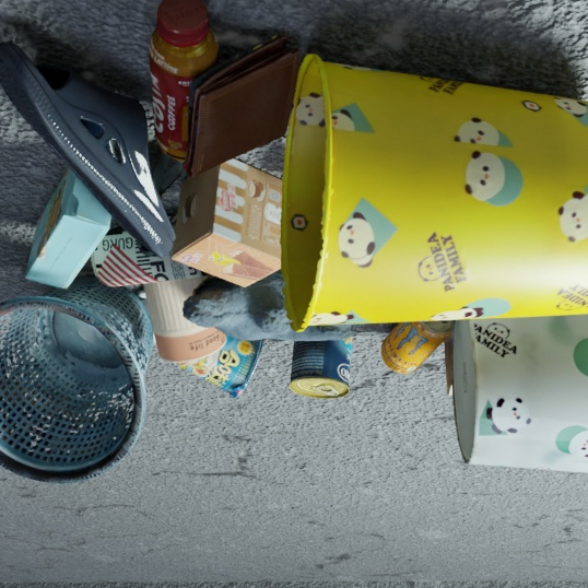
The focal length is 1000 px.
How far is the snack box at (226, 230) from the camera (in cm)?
102.0
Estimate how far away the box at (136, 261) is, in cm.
112.4
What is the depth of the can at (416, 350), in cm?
127.1
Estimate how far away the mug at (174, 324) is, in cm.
118.2
